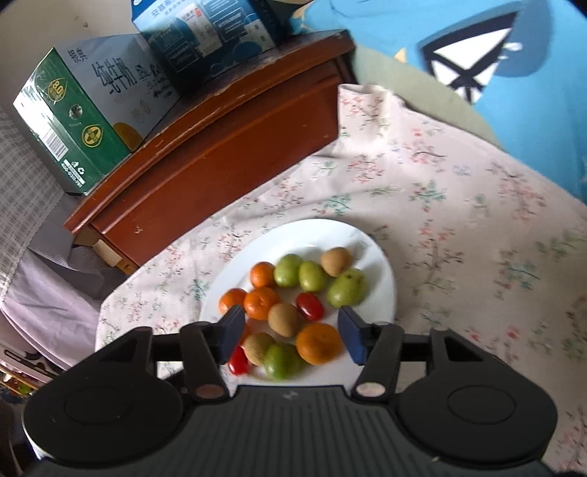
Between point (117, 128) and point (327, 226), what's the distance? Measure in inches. They're about 11.5in apart.
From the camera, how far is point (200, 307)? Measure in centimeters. I'd estimate 32.3cm.
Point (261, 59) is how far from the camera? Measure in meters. I'd say 0.340m.
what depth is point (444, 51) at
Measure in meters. Somewhere near 0.144m.
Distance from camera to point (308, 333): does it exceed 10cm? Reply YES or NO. YES
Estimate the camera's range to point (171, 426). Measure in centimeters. Roughly 4.2cm.
